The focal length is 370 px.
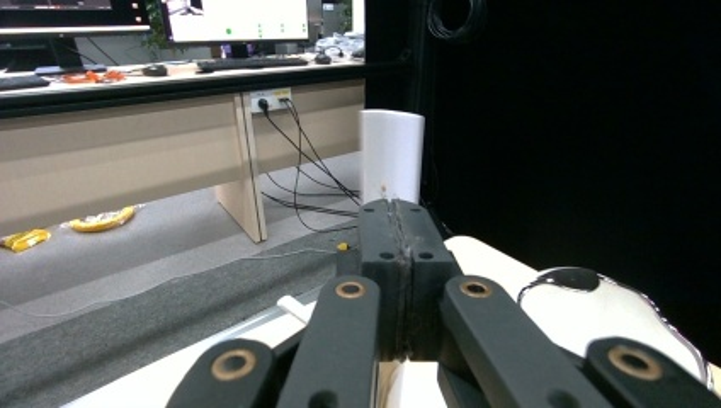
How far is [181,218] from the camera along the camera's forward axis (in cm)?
189.0

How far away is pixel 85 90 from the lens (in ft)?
2.39

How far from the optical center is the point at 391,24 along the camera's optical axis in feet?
3.74

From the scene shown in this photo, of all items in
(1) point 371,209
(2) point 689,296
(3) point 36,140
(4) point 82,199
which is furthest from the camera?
(4) point 82,199

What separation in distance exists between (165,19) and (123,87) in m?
0.83

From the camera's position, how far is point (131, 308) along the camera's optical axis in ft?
4.31

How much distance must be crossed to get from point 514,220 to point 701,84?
1.686 feet

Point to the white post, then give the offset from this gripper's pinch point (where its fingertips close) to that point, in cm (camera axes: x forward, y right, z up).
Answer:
(391,157), offset (1.0, 0.1, 2.3)

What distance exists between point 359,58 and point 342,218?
2.533 feet

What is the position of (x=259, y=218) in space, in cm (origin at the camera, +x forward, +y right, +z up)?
(163.8, -45.0, -6.3)

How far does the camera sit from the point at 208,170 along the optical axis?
55.63 inches

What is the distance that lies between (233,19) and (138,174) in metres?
0.75

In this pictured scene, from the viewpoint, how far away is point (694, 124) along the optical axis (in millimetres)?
699

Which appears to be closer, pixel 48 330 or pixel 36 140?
pixel 36 140

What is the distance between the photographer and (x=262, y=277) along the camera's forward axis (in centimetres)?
148.6

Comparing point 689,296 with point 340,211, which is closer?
point 689,296

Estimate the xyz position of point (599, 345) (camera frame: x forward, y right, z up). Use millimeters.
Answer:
(58, 38, -22)

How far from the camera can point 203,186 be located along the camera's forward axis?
56.14 inches
